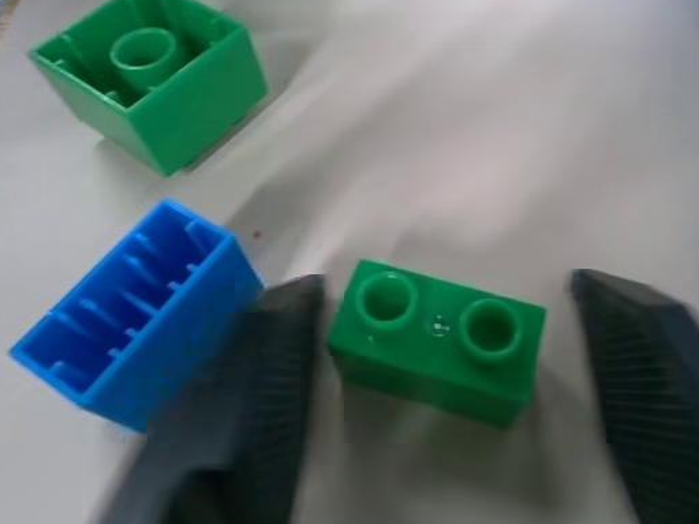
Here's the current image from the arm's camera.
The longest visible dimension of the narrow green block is 3.3 centimeters.
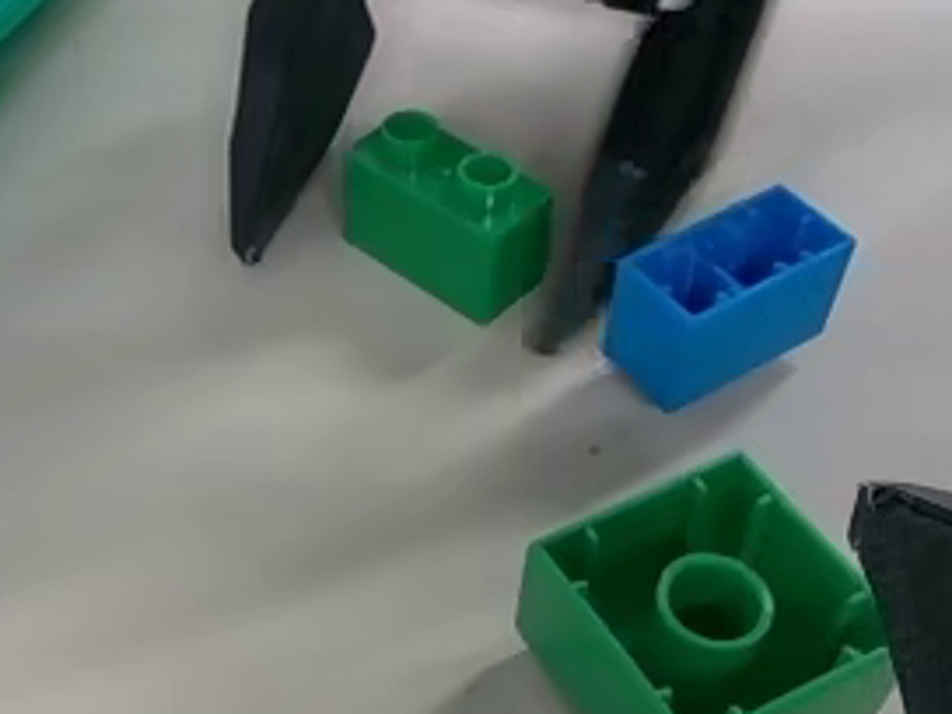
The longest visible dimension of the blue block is 3.8 centimeters.
